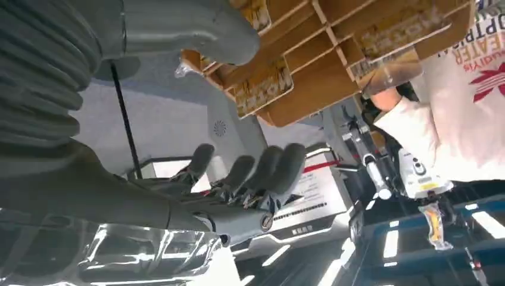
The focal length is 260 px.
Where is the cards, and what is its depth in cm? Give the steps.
Pixel: (260, 90)
Edges: (235, 102), (289, 71)
Size in pixels = √((289 - 235)² + (102 - 71)²) = 62 px
Physical size ≈ 5.4 cm
Distance = focal length × physical size / size in pixels = 260 × 5.4 / 62 = 22.6 cm
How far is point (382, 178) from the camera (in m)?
1.96
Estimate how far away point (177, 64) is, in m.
1.72
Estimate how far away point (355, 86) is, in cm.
26.1
